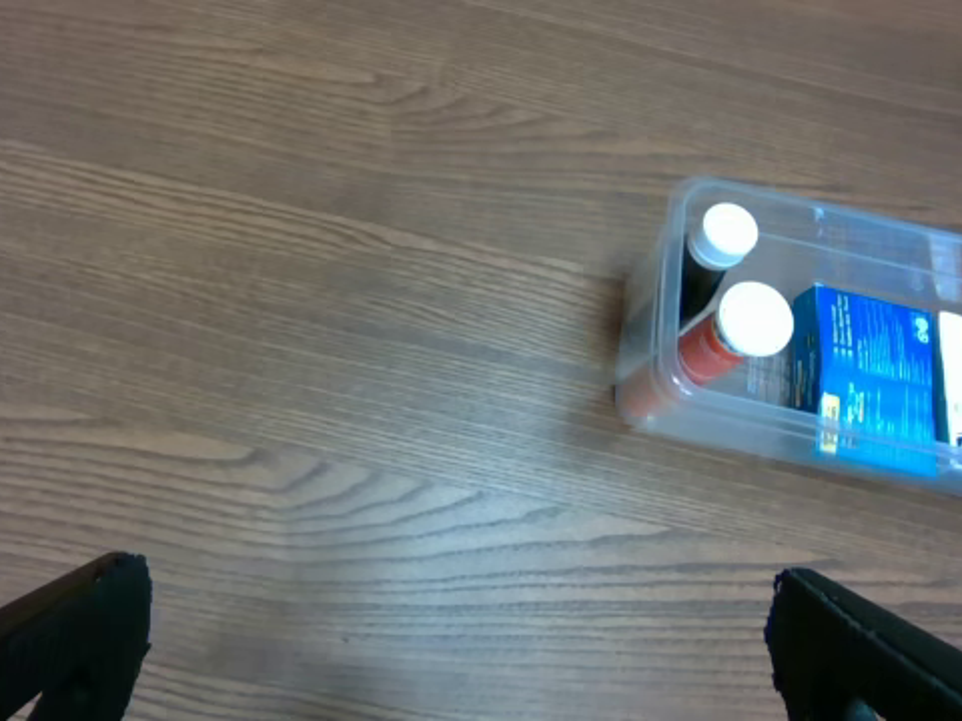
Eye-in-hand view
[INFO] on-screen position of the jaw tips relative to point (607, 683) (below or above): Above.
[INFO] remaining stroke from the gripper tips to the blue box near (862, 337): 30.9 centimetres.
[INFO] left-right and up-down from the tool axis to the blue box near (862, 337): Right 25.9 centimetres and down 9.6 centimetres.
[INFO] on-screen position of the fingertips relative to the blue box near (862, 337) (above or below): Below.
